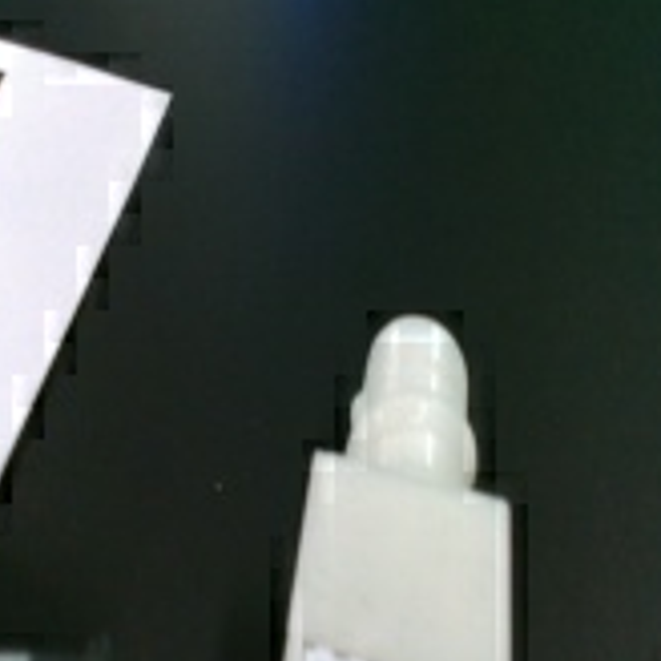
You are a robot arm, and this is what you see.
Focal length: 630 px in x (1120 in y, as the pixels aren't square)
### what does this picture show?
A white boxy object with a rounded, knob-like end sits against a dark background, with part of a flat white sheet at the left.

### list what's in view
white block-like part with a rounded tip, white flat sheet, dark surface

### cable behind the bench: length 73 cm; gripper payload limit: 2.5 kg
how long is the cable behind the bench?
73 cm

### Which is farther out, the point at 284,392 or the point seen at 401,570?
point at 284,392

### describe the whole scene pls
The background is mostly plain and dark, with a slight green tint toward the upper right. An off-white boxy piece with a rounded tip comes in from the bottom edge, and the corner of a flat white sheet pokes in from the left. The image is fairly soft and low-res.

